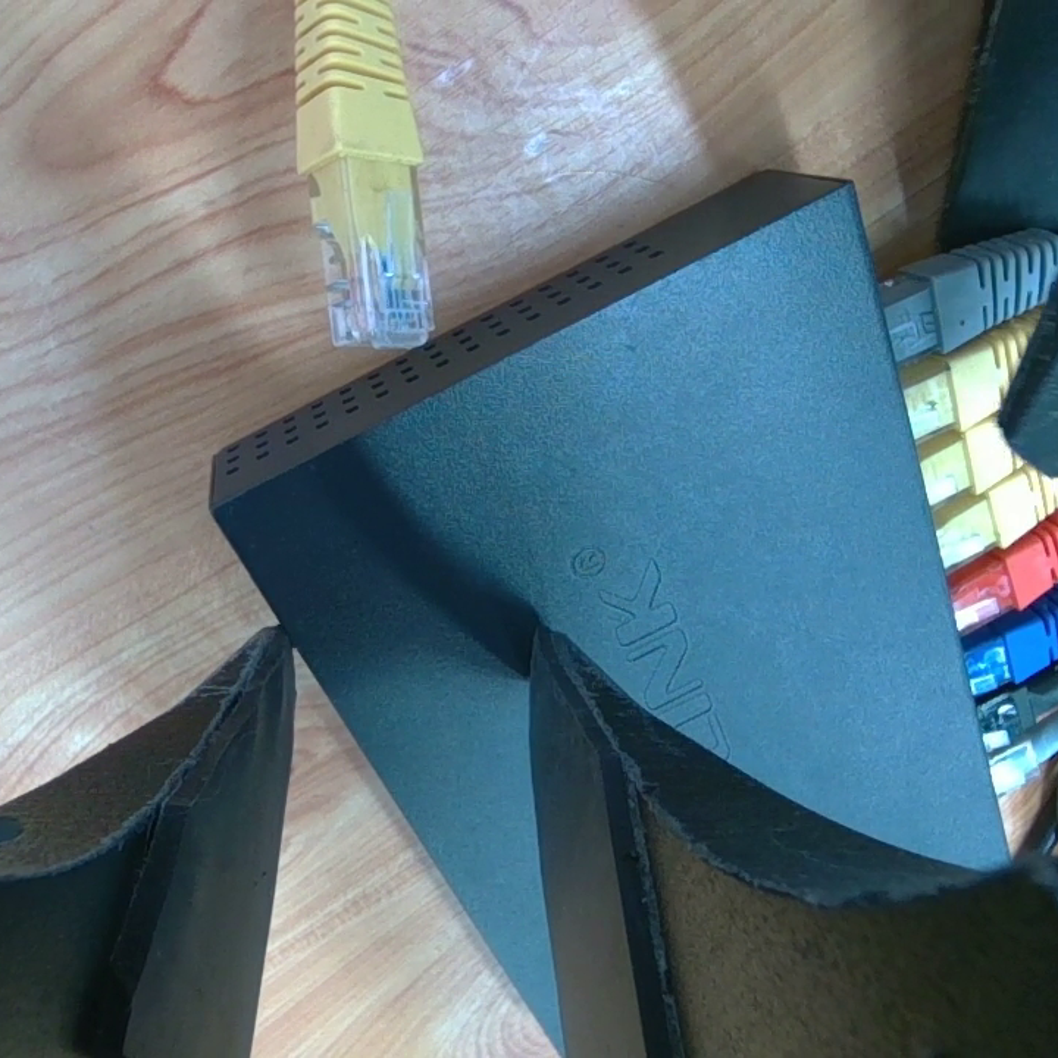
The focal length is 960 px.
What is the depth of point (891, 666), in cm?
16.3
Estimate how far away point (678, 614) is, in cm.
15.2
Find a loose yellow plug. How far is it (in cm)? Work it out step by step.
Position in the image: (359, 222)
Edge pixels: (304, 178), (417, 170)
Span in the image = √((417 - 304)² + (178 - 170)²) = 113 px
Physical span ≈ 1.4 cm
Depth = focal length · physical span / span in the image = 960 · 1.4 / 113 = 11.9 cm
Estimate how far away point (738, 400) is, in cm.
13.9
